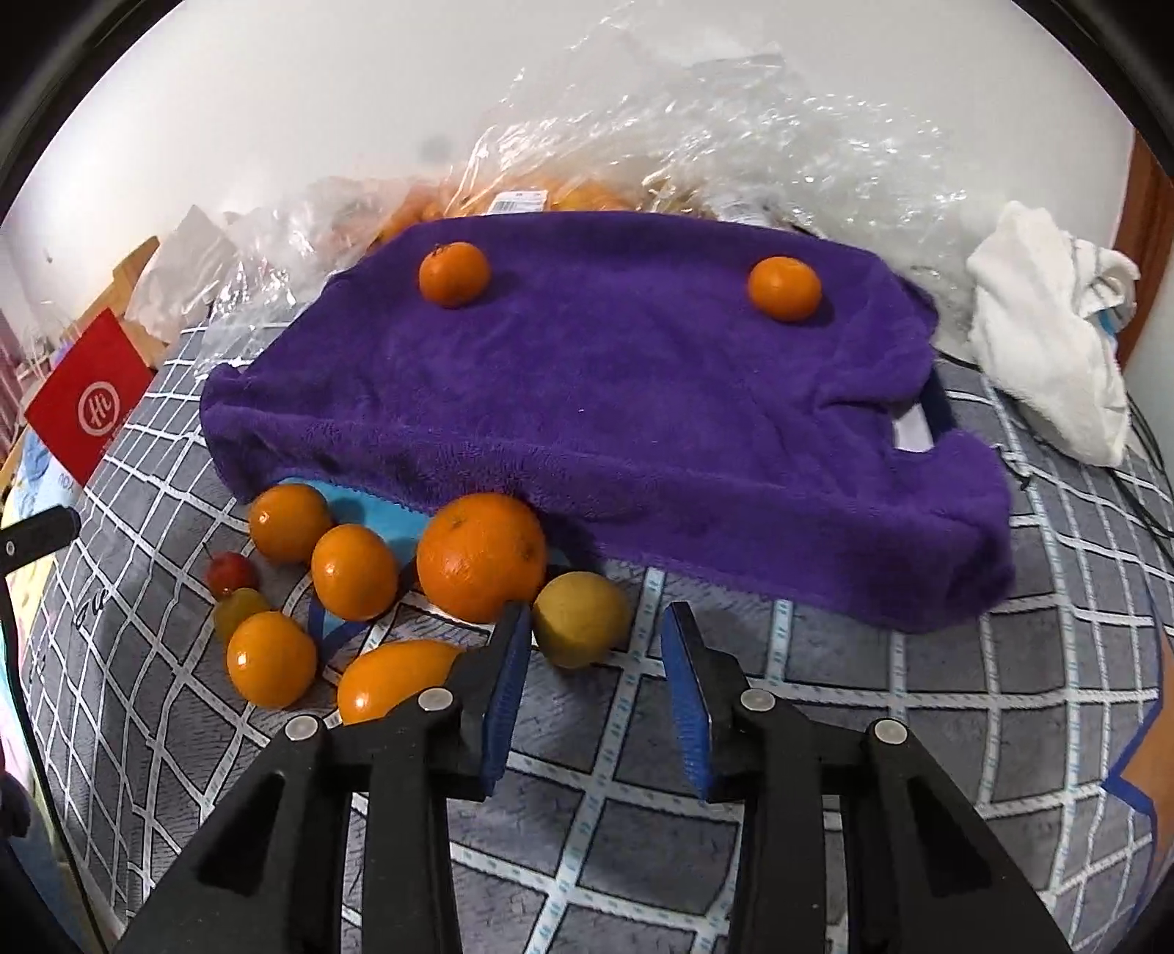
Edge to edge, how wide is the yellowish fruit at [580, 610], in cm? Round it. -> Approximately 3 cm.
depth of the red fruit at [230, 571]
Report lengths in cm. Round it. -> Approximately 14 cm.
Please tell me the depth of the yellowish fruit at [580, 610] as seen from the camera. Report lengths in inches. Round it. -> Approximately 5 in.
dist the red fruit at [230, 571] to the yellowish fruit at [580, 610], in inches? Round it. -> Approximately 6 in.
